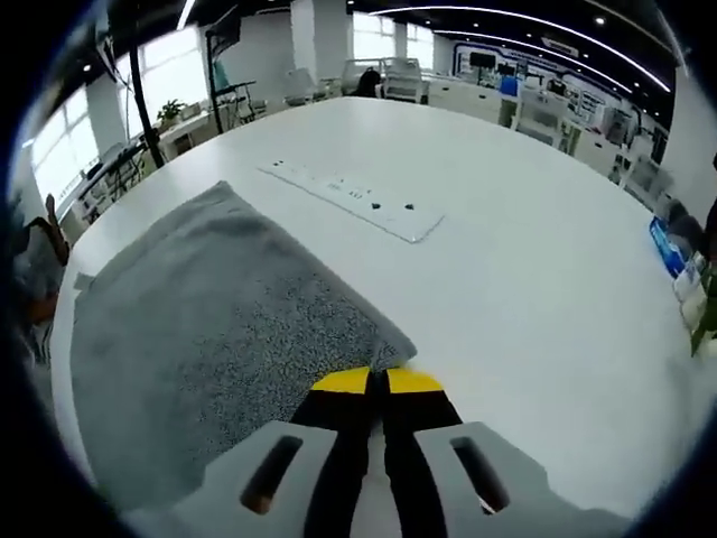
how far between the towel near (212, 304) and the white power strip near (353, 198)
(Unit: m) Use a full sentence.
Answer: From the towel near (212, 304) to the white power strip near (353, 198) it is 0.173 meters.
Is the white power strip near (353, 198) less than 0.5 meters from the camera? Yes or no?
Answer: yes
Need the farther of the spot at pixel (548, 229) and the towel near (212, 304) from the camera. Use a full sentence.
Answer: Of the spot at pixel (548, 229) and the towel near (212, 304), the one sitting further away is the spot at pixel (548, 229).
At what distance from the camera does the spot at pixel (569, 293) appear? (Unit: m) Use a full sentence.
Answer: The spot at pixel (569, 293) appears at a camera distance of 0.154 meters.
